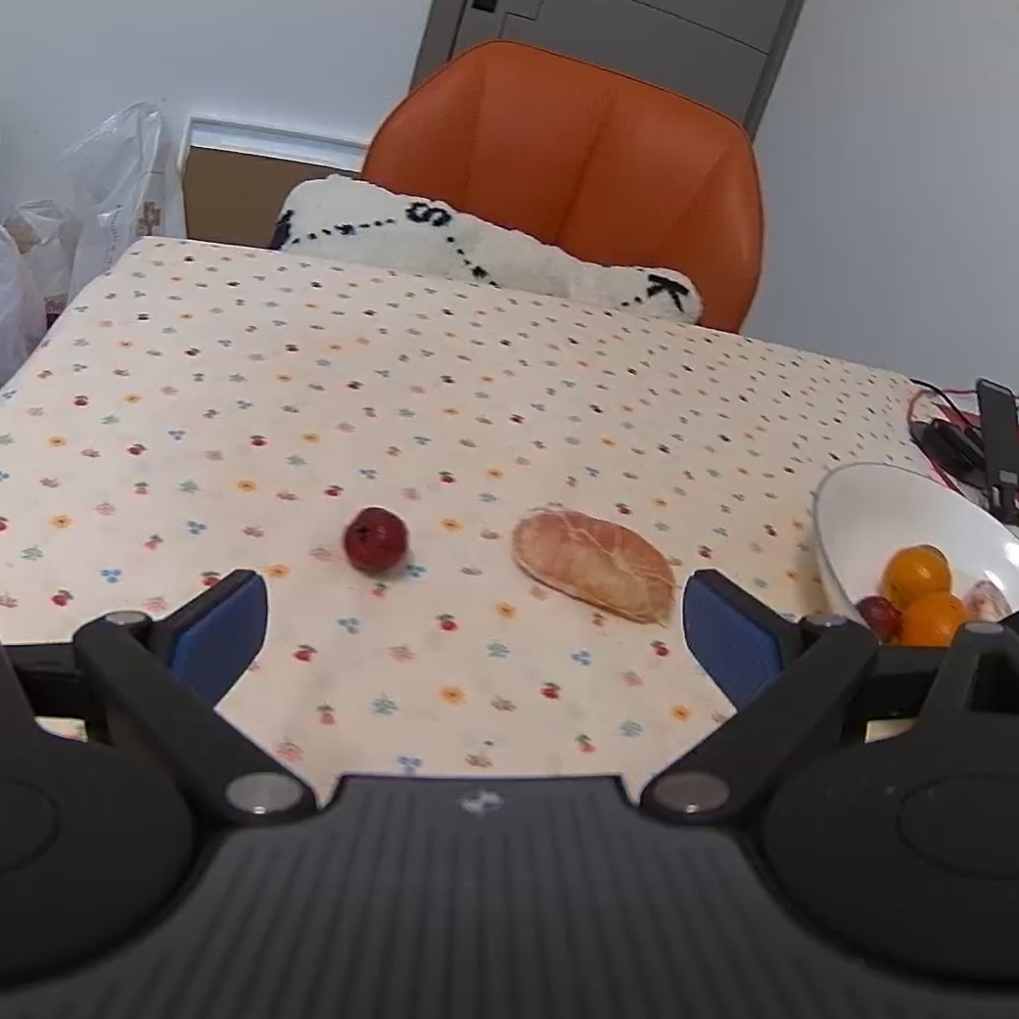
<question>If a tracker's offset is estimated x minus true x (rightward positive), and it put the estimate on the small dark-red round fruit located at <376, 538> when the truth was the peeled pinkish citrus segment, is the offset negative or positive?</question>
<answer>negative</answer>
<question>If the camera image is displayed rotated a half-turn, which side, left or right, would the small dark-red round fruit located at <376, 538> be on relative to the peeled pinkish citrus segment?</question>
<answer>right</answer>
